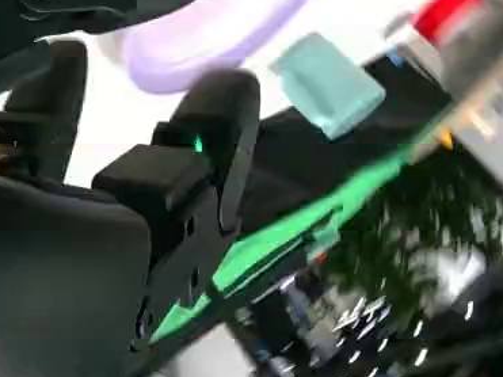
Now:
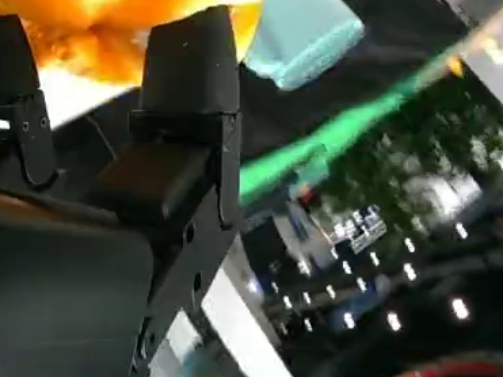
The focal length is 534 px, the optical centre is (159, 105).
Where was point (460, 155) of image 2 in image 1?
[460, 227]
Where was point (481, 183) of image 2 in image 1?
[483, 259]
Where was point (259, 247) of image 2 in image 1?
[270, 328]
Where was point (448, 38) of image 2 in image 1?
[439, 110]
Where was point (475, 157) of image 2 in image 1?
[475, 231]
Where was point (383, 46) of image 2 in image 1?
[384, 116]
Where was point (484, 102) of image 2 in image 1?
[477, 174]
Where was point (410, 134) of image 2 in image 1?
[409, 209]
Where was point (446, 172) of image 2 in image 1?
[448, 246]
